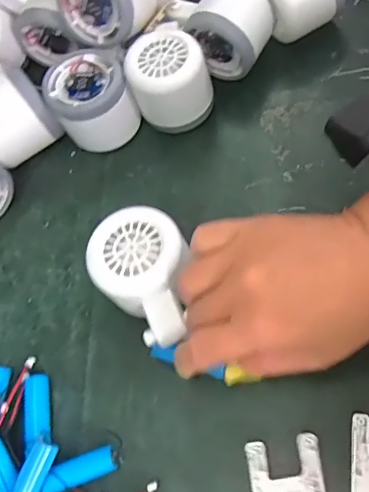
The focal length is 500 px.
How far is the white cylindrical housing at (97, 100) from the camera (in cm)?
37.7
